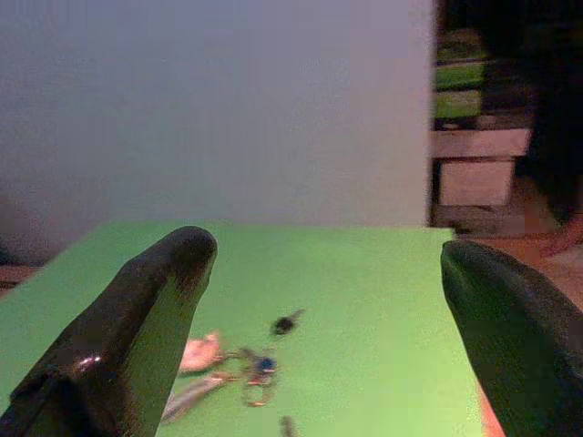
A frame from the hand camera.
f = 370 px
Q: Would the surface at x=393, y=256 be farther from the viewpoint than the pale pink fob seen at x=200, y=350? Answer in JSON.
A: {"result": true}
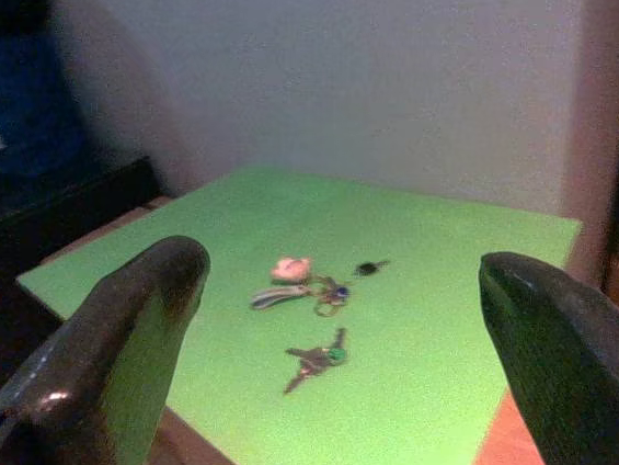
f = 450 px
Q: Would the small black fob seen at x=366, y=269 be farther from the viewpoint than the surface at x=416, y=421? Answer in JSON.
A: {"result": true}
